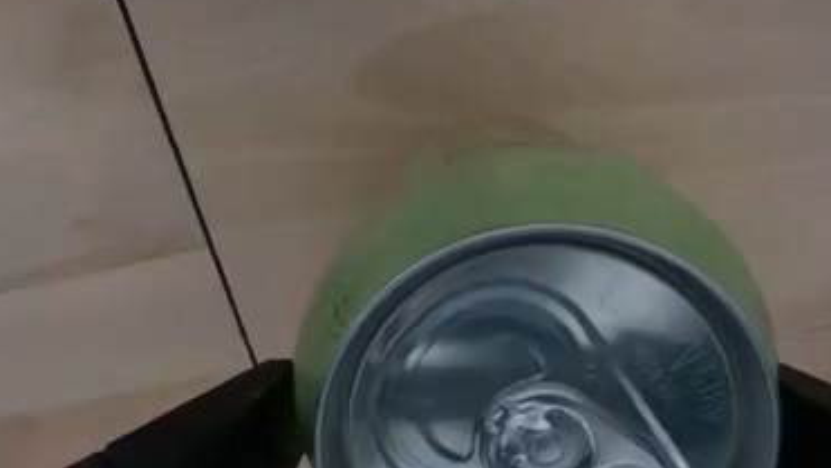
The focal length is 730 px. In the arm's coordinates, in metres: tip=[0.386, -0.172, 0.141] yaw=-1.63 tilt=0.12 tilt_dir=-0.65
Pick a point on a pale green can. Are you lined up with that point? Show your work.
Pale green can: at (523, 287)
Spot straight below the gripper: (529, 397)
Gap right in the image ≈ -0.003 m
Gap up in the image ≈ 0.023 m
Image right, in the arm's axes = (cos(yaw), sin(yaw)) = (cos(-1.63), sin(-1.63)) = (-0.059, -0.998)
Image up, in the arm's axes = (-sin(yaw), cos(yaw)) = (0.998, -0.059)
Move = gap right × image right + gap up × image up = -0.003 × (-0.059, -0.998) + 0.023 × (0.998, -0.059) = (0.023, 0.002) m
New position = tip + move = (0.386, -0.172) + (0.023, 0.002) = (0.409, -0.170) m
Distance to move = √(0.023² + 0.002²) = 0.023 m
Lined up (within 0.02 m)? 0.023 ≥ 0.02, so no
